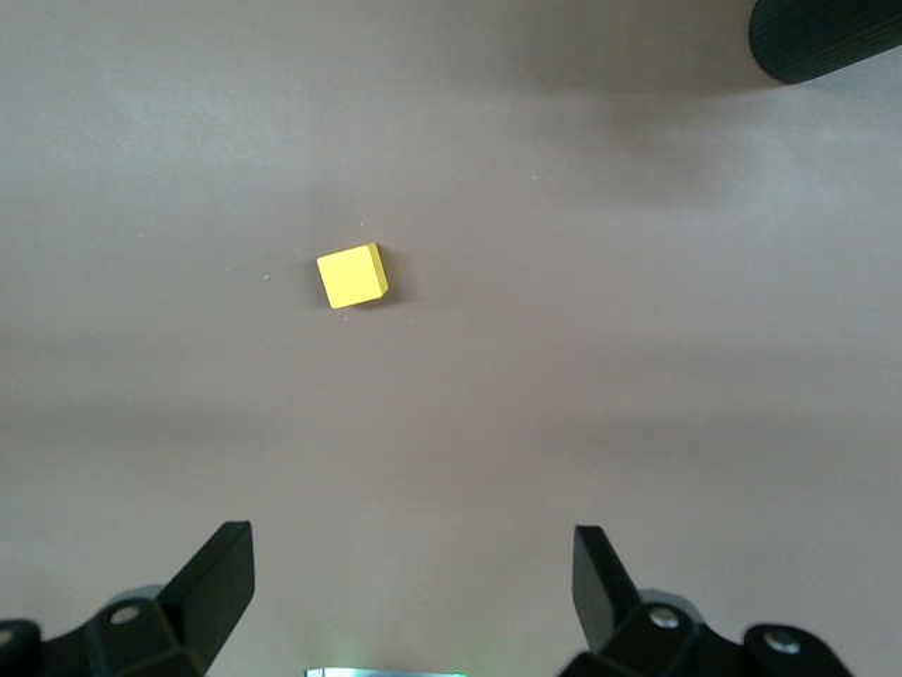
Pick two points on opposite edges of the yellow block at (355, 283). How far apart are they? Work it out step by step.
Real size ≈ 5.0 cm
Opposite edges: (346, 249), (360, 303)
Size in the image = √((360 - 346)² + (303 - 249)²) = 56 px
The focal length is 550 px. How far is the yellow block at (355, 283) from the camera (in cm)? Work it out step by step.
Depth = focal length · real size / size in the image = 550 · 5.0 / 56 = 49.1 cm
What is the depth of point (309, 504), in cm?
60.8
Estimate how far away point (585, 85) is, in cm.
50.3
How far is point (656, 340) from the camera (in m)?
0.556
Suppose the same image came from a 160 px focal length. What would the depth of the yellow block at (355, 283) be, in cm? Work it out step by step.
Depth = focal length · real size / size in the image = 160 · 5.0 / 56 = 14.3 cm
